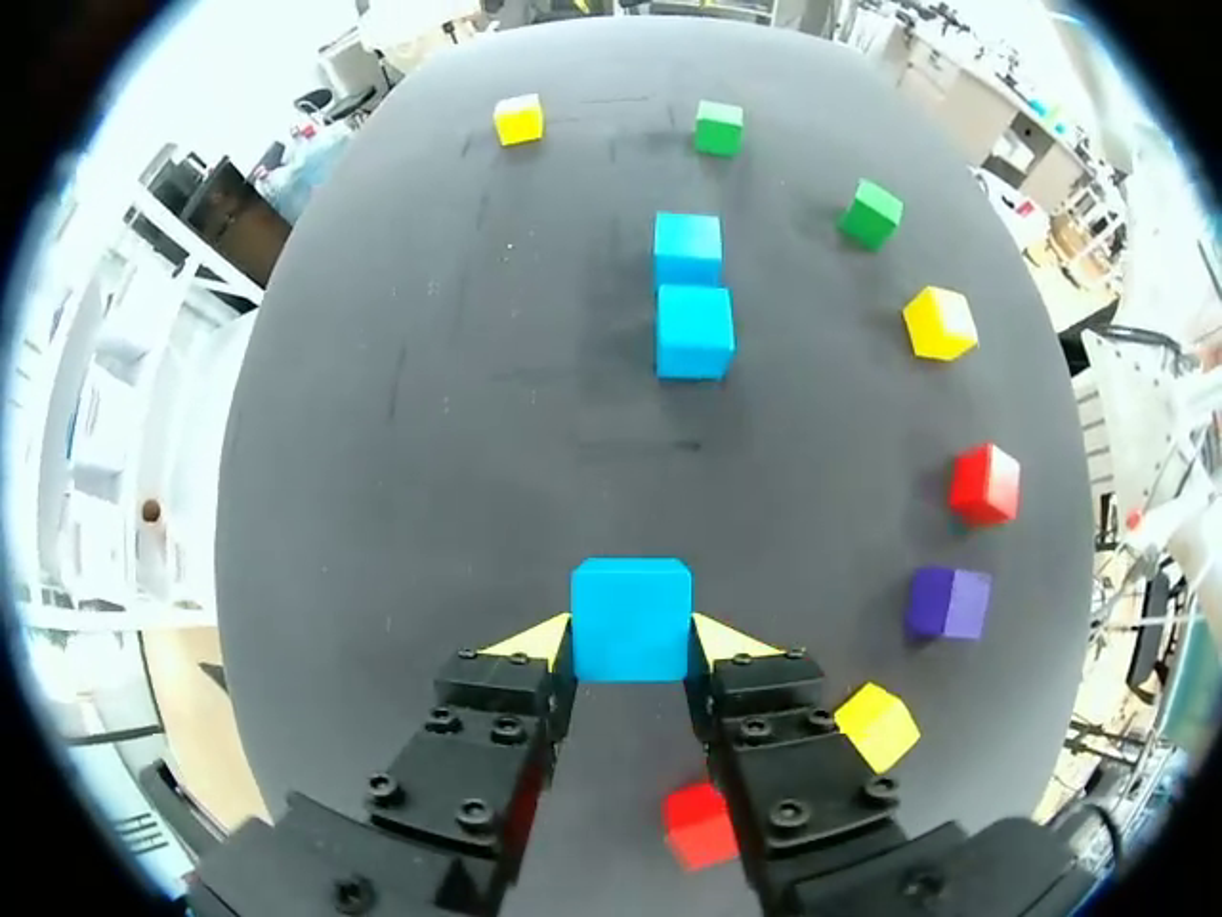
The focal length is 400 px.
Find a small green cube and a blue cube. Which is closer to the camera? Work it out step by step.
Small green cube: at (722, 132), depth ≈ 19.2 cm
Blue cube: at (631, 602), depth ≈ 9.5 cm
Compare the depths: 9.5 < 19.2
Closer: blue cube
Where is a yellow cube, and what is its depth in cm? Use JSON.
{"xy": [875, 721], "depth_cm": 12.0}
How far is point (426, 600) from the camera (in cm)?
16.2
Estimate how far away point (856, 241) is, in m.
0.194
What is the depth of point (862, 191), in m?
0.168
